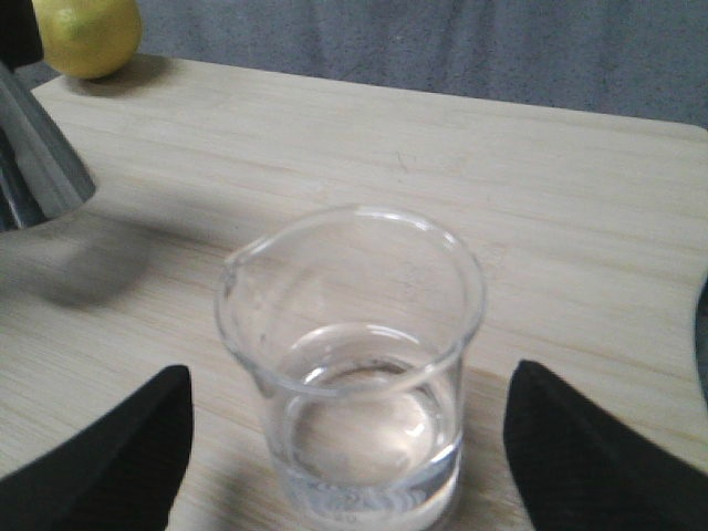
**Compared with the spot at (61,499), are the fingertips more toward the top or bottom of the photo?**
Top.

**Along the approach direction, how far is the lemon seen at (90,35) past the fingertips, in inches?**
9.0 in.

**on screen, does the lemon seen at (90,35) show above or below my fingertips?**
Above.

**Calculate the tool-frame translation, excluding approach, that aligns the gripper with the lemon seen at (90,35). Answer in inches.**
5.7 in left and 3.1 in up.

